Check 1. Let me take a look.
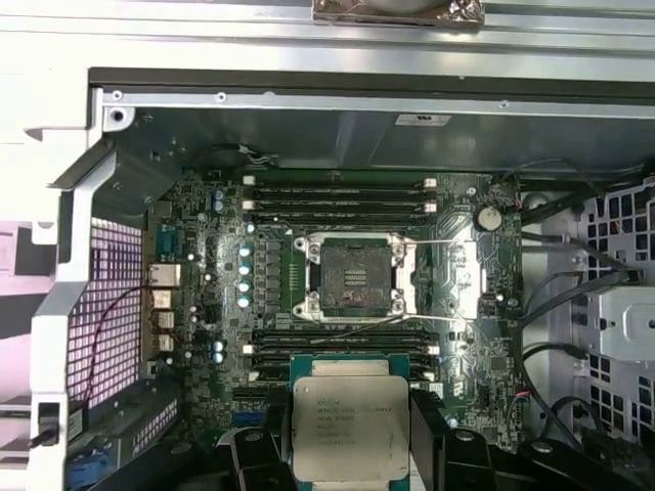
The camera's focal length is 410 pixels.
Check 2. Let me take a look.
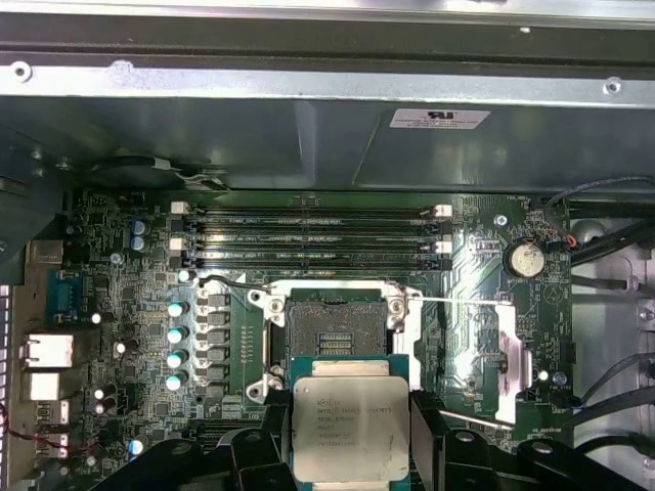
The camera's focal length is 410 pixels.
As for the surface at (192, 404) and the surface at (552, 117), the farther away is the surface at (192, 404).
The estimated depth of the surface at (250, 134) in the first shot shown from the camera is 27.2 centimeters.
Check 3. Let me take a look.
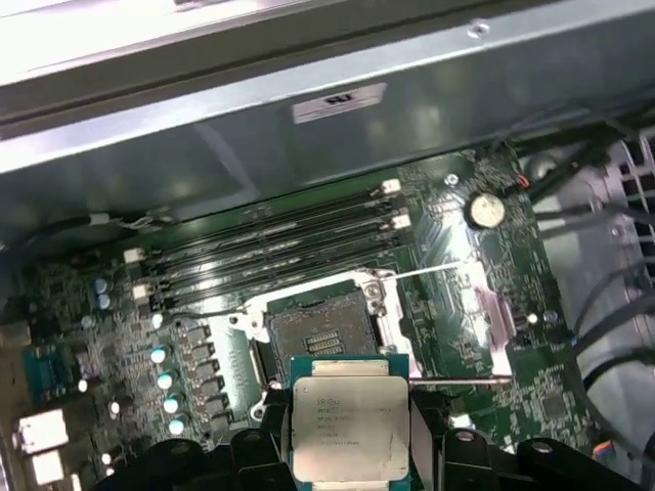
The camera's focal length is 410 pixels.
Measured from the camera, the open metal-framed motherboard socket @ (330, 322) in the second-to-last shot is 23.8 centimeters away.
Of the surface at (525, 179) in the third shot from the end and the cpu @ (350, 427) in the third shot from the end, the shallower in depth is the cpu @ (350, 427) in the third shot from the end.
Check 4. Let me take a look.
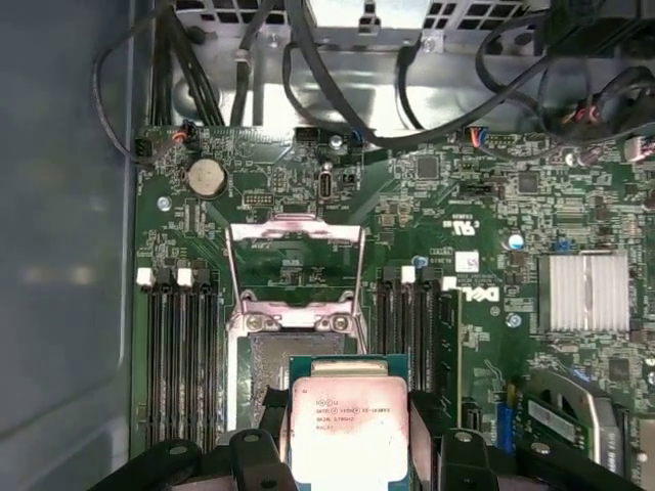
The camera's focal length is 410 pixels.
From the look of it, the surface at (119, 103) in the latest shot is 21.0 centimeters from the camera.
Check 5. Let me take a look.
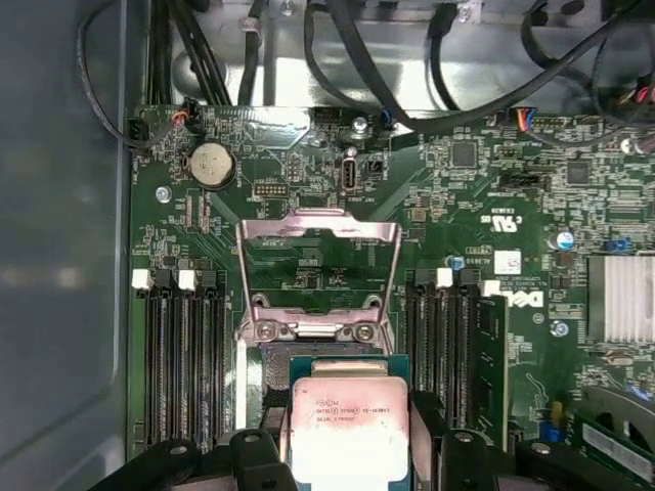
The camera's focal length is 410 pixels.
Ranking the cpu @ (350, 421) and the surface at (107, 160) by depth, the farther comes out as the surface at (107, 160).
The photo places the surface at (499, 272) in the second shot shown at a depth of 24.5 centimeters.
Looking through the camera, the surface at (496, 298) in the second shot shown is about 24.4 centimeters away.
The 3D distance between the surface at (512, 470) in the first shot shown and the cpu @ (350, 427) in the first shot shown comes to 6.0 centimeters.
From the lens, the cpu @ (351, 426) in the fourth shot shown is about 14.9 centimeters away.
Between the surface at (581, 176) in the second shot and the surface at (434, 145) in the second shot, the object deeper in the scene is the surface at (581, 176) in the second shot.
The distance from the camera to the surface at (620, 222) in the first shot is 31.8 centimeters.
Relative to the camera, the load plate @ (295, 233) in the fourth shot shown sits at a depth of 22.9 centimeters.
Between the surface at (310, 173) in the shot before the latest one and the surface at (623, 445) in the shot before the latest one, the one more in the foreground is the surface at (623, 445) in the shot before the latest one.
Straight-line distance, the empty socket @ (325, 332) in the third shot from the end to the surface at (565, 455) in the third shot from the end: 14.8 centimeters.
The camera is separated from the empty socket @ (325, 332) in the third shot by 23.6 centimeters.
